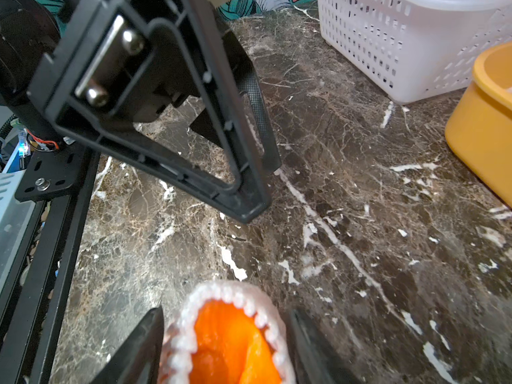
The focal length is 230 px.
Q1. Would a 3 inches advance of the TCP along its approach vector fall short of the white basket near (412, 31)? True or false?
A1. True

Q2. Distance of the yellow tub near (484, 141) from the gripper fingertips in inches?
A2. 9.1 inches

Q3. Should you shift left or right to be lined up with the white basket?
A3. Right

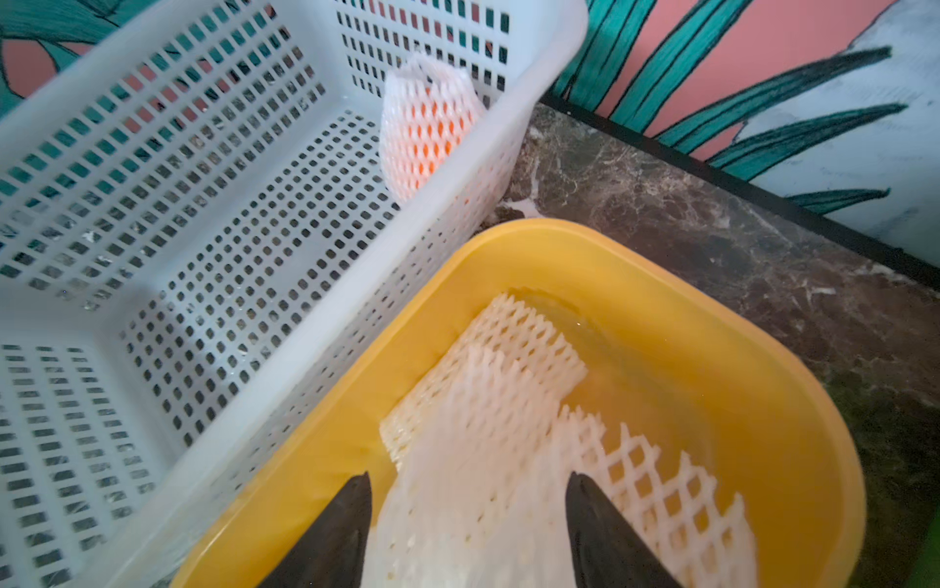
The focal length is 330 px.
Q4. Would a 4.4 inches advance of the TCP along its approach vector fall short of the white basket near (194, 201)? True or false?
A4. True

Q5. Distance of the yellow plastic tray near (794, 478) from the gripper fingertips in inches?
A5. 4.6 inches

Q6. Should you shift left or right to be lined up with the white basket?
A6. Left

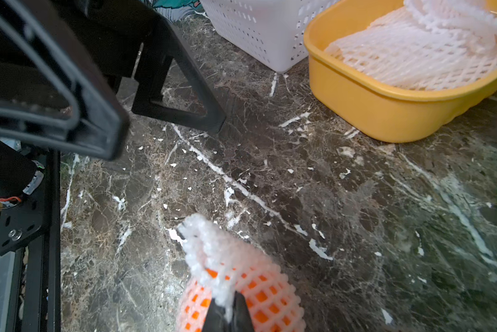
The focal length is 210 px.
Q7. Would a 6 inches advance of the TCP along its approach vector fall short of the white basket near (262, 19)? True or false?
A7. True

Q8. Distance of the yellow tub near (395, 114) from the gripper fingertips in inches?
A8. 7.6 inches

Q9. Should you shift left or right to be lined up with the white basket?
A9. Right

